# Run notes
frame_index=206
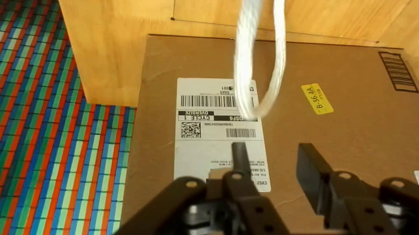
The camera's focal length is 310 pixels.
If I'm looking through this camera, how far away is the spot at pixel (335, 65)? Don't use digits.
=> forty-four centimetres
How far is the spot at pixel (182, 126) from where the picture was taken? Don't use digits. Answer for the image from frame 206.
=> thirty-six centimetres
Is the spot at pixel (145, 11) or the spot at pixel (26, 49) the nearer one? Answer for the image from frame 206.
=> the spot at pixel (145, 11)
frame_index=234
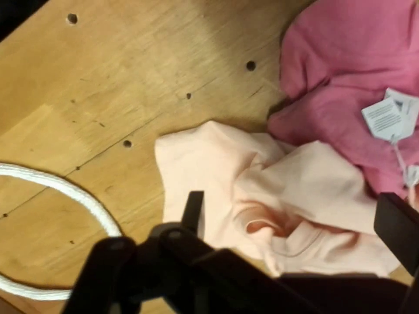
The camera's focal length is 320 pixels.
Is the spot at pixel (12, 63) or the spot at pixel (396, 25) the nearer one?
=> the spot at pixel (396, 25)
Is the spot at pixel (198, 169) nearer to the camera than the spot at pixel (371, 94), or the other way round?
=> the spot at pixel (371, 94)
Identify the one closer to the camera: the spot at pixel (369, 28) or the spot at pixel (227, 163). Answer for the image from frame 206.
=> the spot at pixel (227, 163)
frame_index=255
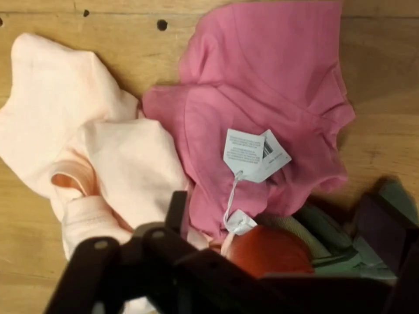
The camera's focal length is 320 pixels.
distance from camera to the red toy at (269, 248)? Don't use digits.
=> twenty-five centimetres
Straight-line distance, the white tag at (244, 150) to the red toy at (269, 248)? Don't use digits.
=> eight centimetres
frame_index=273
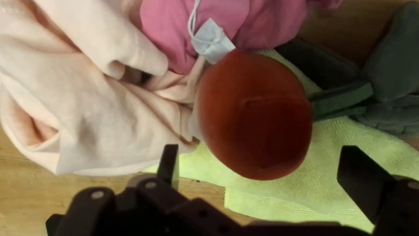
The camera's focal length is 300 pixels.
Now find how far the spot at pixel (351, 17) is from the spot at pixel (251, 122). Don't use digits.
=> thirteen centimetres
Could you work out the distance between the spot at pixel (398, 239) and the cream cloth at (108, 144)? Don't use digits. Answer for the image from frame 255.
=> eighteen centimetres
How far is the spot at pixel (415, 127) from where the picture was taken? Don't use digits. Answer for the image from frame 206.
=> thirty-nine centimetres
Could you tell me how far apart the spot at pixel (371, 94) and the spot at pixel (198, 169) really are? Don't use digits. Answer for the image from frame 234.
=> nineteen centimetres
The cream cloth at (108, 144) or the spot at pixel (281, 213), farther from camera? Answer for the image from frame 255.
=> the spot at pixel (281, 213)
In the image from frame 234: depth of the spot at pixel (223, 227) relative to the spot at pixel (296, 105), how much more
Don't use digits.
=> eight centimetres
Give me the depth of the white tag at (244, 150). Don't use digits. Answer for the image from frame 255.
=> twenty-six centimetres
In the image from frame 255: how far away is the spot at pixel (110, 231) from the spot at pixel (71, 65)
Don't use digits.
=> sixteen centimetres
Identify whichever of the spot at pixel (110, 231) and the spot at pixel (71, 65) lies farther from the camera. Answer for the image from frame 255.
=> the spot at pixel (71, 65)
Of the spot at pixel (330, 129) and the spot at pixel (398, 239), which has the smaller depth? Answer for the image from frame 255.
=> the spot at pixel (398, 239)
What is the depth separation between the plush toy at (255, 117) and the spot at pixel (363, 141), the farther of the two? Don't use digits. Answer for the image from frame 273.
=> four centimetres
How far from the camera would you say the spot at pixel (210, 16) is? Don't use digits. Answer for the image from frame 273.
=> seventeen centimetres
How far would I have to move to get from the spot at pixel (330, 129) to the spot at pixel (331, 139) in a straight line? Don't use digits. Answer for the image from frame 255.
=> one centimetre
